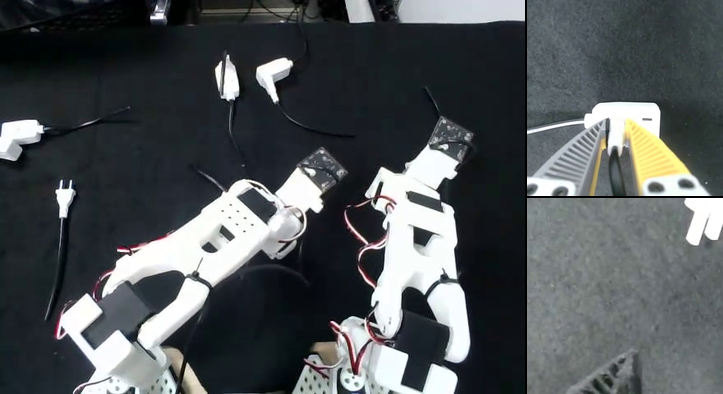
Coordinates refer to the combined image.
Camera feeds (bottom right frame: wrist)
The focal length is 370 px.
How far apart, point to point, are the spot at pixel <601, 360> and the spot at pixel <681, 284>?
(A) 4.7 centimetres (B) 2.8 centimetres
A
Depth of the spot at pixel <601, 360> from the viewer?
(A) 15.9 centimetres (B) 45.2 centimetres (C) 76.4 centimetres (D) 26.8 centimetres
A
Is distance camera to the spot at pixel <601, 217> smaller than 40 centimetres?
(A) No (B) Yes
B
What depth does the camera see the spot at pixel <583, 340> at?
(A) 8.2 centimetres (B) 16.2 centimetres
B
